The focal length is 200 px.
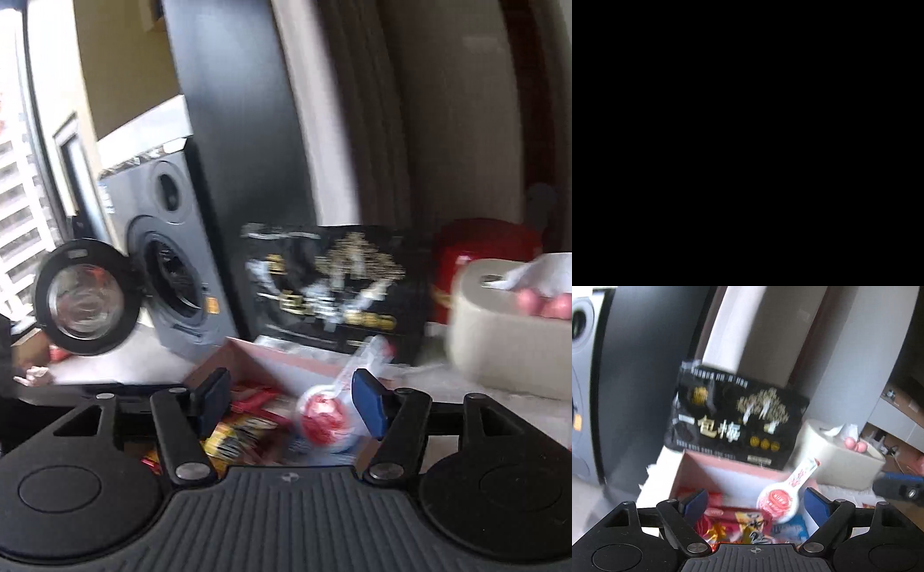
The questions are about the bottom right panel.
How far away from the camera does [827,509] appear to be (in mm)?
96

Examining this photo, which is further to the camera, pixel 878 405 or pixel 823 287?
pixel 878 405

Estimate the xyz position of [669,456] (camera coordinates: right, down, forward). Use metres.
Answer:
(-0.138, 0.047, 0.326)

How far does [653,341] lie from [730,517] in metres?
0.512

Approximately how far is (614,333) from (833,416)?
1.148 meters

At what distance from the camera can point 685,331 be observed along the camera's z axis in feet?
1.562

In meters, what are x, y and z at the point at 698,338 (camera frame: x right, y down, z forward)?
(-0.136, -0.245, 0.487)

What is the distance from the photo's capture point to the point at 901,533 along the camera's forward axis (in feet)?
0.170

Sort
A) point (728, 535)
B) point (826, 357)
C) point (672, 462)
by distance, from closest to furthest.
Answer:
point (728, 535) < point (672, 462) < point (826, 357)

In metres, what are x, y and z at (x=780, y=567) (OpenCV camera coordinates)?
(0.009, 0.041, 0.048)

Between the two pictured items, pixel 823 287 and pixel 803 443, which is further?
pixel 823 287

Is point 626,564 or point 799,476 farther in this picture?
point 799,476

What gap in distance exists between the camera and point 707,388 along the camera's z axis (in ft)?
1.031

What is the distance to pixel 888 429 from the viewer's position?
1.188 m

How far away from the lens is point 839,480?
388 millimetres

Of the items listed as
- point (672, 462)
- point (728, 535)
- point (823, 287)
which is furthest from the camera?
point (823, 287)

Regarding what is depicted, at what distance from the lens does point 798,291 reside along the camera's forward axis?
0.691 metres

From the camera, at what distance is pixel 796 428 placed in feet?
1.185

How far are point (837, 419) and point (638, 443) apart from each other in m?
1.057

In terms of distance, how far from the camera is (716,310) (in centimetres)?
41.3

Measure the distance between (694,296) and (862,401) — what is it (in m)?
1.065

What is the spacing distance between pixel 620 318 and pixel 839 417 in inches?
46.48

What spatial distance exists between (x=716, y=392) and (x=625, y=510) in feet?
0.856
